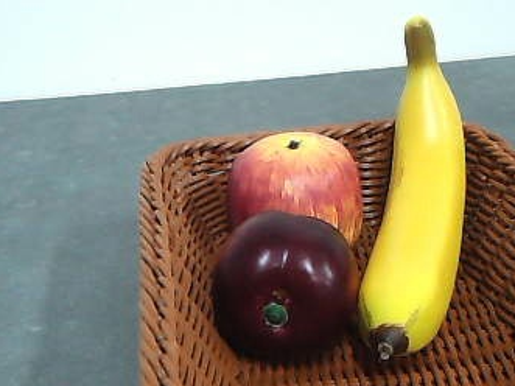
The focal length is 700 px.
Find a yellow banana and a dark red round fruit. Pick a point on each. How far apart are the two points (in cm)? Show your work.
Yellow banana: pixel (408, 282), depth ~ 29.7 cm
Dark red round fruit: pixel (287, 277), depth ~ 28.8 cm
Difference across the image ~ 5.2 cm
Depth difference = 29.7 - 28.8 = 0.9 cm
Straight-line distance = sqrt(difference across the image**2 + depth difference**2) = sqrt(5.2**2 + 0.9**2) = 5.3 cm
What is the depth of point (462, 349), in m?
0.32
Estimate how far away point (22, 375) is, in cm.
33.6
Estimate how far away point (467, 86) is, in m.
0.66
